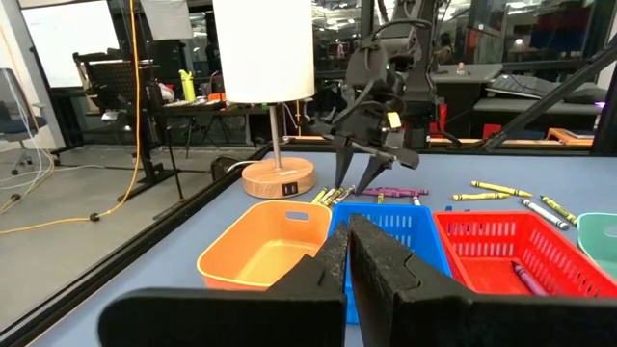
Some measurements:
Relative to the camera, point [506, 126] sits at a depth of 0.662 metres.
Of point [173, 100] and point [216, 202], the camera is farther from point [173, 100].
Point [216, 202] and point [491, 159] sit about 0.564 metres from each other.
